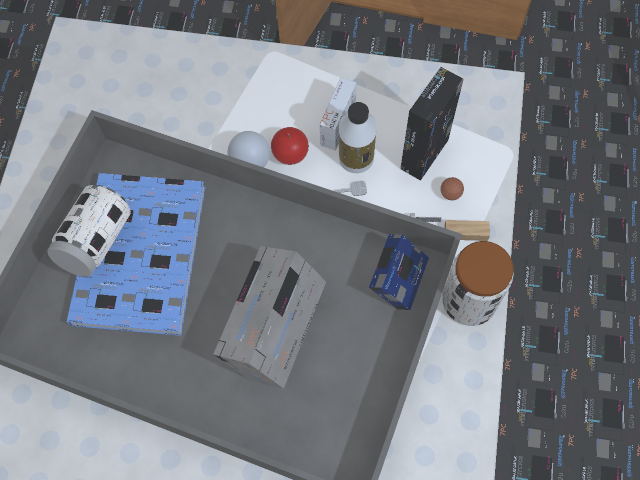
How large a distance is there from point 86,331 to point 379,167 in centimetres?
51.7

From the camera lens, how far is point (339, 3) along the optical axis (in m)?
2.554

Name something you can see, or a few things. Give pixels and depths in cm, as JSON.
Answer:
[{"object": "ball", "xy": [250, 148], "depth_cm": 129.0}, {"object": "box", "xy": [430, 122], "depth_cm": 117.0}]

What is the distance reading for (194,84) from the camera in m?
1.412

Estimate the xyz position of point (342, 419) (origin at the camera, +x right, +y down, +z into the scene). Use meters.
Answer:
(0.032, 0.254, 1.193)

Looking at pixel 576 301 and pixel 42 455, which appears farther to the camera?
pixel 576 301

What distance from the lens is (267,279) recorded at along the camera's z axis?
116.8 cm

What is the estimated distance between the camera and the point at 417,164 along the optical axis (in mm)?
1296

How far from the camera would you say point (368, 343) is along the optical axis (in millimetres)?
1234

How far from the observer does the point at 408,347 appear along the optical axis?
1.230m

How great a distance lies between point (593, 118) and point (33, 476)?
181.8 centimetres

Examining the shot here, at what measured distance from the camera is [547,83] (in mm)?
2434

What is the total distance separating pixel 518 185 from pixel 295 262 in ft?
4.241

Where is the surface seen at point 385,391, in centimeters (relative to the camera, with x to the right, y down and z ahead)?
(9.4, 21.7, 120.7)

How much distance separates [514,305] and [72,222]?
4.324ft

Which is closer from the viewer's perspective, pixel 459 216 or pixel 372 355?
pixel 372 355

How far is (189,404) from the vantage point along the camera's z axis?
1205mm

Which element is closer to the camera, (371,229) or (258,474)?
(258,474)
